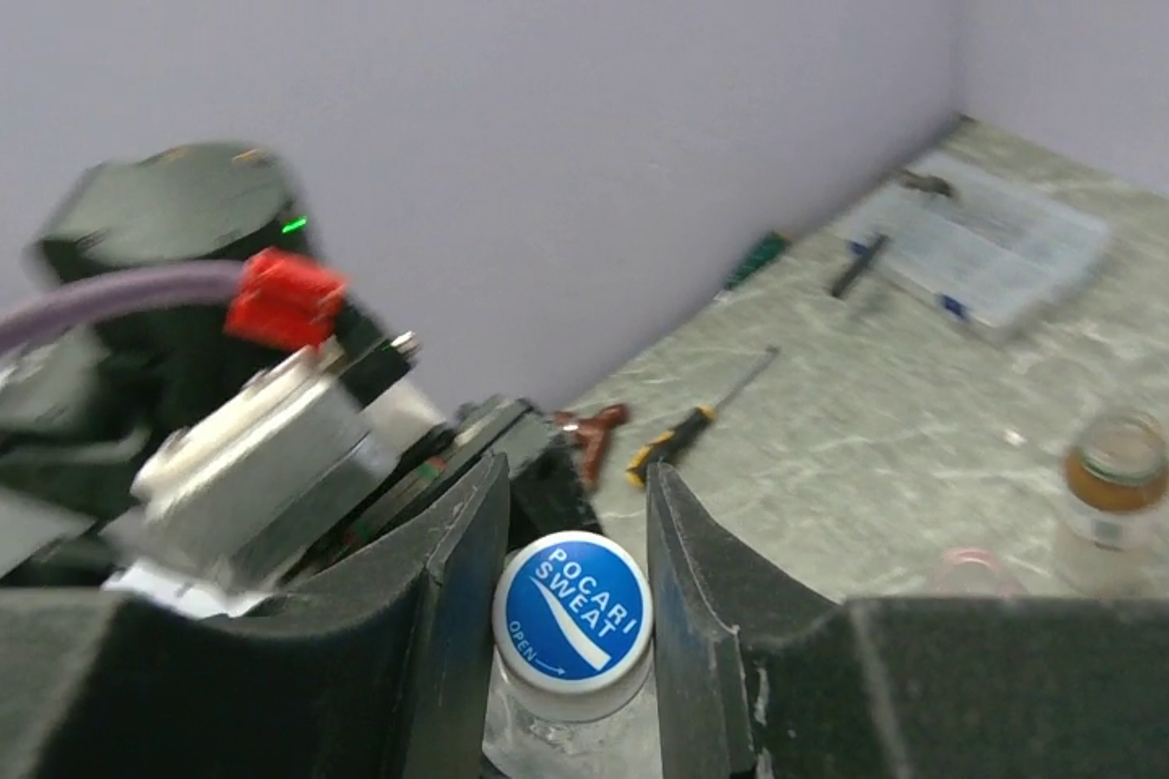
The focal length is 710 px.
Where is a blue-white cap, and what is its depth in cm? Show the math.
Pixel: (570, 607)
Endpoints: (572, 531), (572, 721)
Apparent span = 721 - 531 = 190 px
Real span ≈ 3.3 cm
Distance from the camera = focal length · real span / apparent span = 710 · 3.3 / 190 = 12.3 cm
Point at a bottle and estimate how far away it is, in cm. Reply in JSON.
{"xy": [1121, 477], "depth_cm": 37.5}
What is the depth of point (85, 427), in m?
0.23
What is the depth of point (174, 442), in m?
0.14
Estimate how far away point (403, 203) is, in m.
0.61
